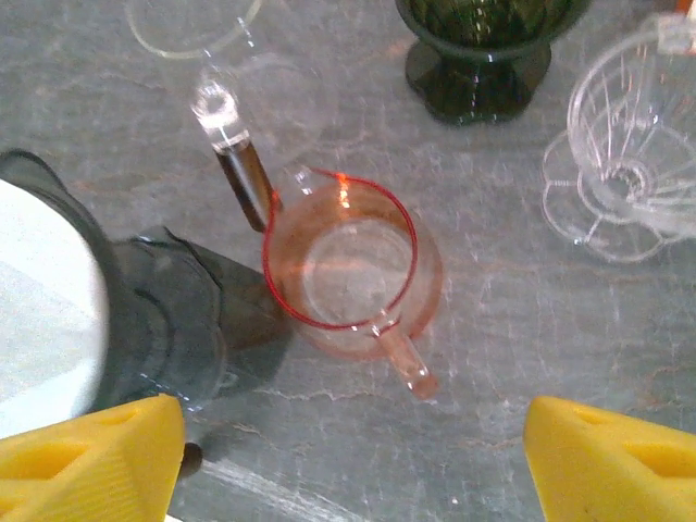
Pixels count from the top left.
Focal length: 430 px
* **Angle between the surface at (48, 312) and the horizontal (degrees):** 5
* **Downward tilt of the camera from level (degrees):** 74
